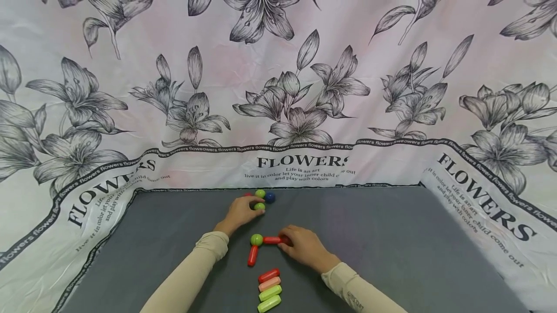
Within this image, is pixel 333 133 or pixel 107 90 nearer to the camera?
pixel 107 90

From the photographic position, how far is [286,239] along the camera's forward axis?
0.559m

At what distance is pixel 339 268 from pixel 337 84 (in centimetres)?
45.7

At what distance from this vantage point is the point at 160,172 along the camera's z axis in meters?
0.668

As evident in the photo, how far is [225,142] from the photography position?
60.1 cm

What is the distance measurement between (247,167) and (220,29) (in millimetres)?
408

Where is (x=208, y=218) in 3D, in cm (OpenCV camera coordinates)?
(-19.7, 20.5, 63.3)

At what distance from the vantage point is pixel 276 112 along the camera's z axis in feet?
1.835

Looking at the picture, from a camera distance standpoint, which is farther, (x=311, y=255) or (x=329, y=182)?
(x=329, y=182)

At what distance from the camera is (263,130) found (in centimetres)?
58.9

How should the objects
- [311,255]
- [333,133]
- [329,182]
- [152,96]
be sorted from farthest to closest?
[329,182] → [333,133] → [152,96] → [311,255]

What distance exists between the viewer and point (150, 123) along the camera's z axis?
56.0 centimetres

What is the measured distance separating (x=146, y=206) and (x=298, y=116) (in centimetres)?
57.8

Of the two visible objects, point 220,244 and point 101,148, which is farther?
point 101,148

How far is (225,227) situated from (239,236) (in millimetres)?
91

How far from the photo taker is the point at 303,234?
504 millimetres

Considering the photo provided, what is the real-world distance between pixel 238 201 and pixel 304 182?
25.1 centimetres

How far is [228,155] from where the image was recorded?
2.089 feet

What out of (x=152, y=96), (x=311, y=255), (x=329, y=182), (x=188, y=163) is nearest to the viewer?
(x=311, y=255)

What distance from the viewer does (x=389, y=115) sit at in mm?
659

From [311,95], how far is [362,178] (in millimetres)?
386

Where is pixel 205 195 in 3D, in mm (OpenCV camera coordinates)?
(-236, 146, 730)

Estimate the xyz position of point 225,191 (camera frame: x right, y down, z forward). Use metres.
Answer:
(-0.170, 0.134, 0.743)
